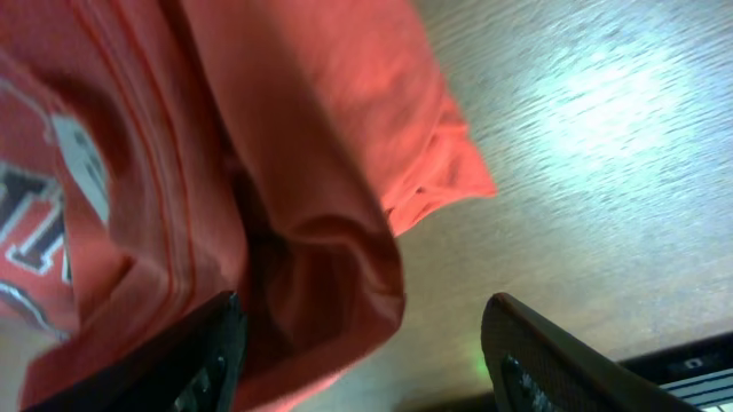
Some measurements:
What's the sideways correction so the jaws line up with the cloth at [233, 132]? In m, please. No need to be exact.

Estimate: 0.05m left.

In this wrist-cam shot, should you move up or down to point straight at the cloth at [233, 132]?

Up.

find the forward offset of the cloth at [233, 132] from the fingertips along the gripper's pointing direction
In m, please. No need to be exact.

About 0.07m.

